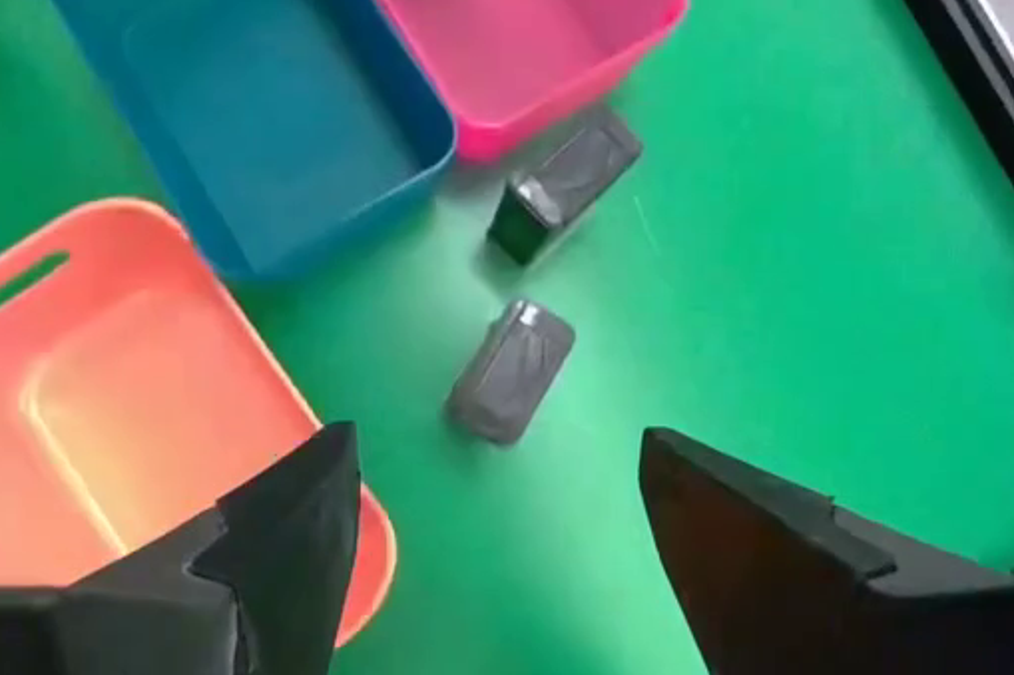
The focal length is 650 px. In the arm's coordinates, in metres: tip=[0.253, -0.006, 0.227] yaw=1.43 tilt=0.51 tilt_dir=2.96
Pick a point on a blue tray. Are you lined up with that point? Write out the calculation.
Blue tray: pixel (291, 124)
Spot straight below the gripper: (453, 441)
Gap right in the image ≈ -0.088 m
Gap up in the image ≈ 0.170 m
Image right, in the arm's axes = (cos(yaw), sin(yaw)) = (cos(1.43), sin(1.43)) = (0.140, 0.990)
Image up, in the arm's axes = (-sin(yaw), cos(yaw)) = (-0.990, 0.140)
Move = gap right × image right + gap up × image up = -0.088 × (0.140, 0.990) + 0.170 × (-0.990, 0.140) = (-0.181, -0.063) m
New position = tip + move = (0.253, -0.006) + (-0.181, -0.063) = (0.072, -0.069) m
Distance to move = √((-0.181)² + (-0.063)²) = 0.192 m
Lined up (within 0.02 m)? 0.192 ≥ 0.02, so no
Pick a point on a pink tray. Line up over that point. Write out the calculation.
Pink tray: pixel (526, 44)
Spot straight below the gripper: (453, 441)
Gap right in the image ≈ 0.042 m
Gap up in the image ≈ 0.220 m
Image right, in the arm's axes = (cos(yaw), sin(yaw)) = (cos(1.43), sin(1.43)) = (0.140, 0.990)
Image up, in the arm's axes = (-sin(yaw), cos(yaw)) = (-0.990, 0.140)
Move = gap right × image right + gap up × image up = 0.042 × (0.140, 0.990) + 0.220 × (-0.990, 0.140) = (-0.212, 0.072) m
New position = tip + move = (0.253, -0.006) + (-0.212, 0.072) = (0.041, 0.066) m
Distance to move = √((-0.212)² + 0.072²) = 0.224 m
Lined up before the move (within 0.02 m)? 0.224 ≥ 0.02, so no
